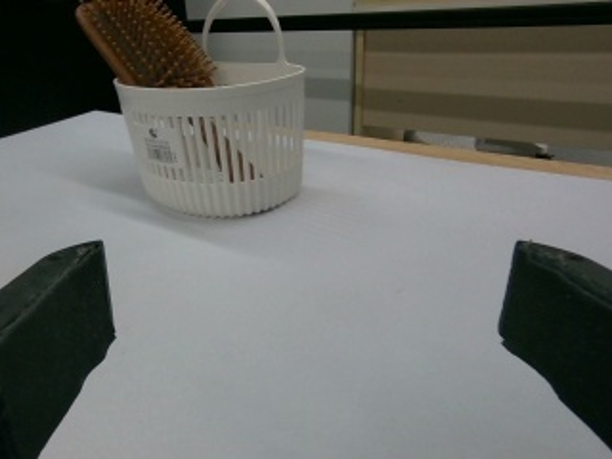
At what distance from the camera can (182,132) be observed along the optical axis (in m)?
0.287

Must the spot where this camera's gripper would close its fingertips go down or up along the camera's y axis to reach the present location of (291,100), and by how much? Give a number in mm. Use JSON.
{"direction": "up", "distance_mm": 101}

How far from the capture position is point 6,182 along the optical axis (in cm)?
40.4

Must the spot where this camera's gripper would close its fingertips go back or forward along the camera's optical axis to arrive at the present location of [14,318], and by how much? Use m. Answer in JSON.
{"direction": "back", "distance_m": 0.055}

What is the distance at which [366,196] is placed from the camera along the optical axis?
14.10 inches

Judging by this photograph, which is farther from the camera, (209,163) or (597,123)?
(597,123)

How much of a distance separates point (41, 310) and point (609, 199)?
1.281 feet

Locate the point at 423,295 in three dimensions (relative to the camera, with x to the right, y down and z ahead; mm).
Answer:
(66, 37, 241)

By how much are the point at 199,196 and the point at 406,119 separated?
4.307 feet

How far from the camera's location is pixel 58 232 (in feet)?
1.023

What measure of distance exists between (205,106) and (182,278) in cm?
11.6

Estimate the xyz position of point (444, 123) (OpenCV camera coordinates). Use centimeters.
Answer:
(46.3, -35.8, 144.6)

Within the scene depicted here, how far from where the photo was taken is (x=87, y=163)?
17.72 inches

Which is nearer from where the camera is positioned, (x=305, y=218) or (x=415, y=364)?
(x=415, y=364)

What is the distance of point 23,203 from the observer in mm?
360

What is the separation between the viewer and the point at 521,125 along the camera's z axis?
4.390 ft

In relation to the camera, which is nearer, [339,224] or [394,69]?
[339,224]

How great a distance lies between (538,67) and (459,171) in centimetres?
105.8

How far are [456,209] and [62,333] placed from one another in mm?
309

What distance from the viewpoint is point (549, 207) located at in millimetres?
331

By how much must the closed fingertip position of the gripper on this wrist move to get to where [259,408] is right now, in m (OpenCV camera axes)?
(-0.018, 0.070, 0.063)

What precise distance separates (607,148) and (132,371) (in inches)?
57.32

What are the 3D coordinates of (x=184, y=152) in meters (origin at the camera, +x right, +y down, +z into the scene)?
(-0.088, -0.056, 0.295)

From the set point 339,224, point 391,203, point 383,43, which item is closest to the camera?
point 339,224

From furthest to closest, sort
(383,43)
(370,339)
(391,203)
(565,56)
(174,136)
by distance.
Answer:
(383,43), (565,56), (391,203), (174,136), (370,339)

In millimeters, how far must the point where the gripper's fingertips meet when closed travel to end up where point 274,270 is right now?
155

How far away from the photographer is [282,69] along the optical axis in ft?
1.115
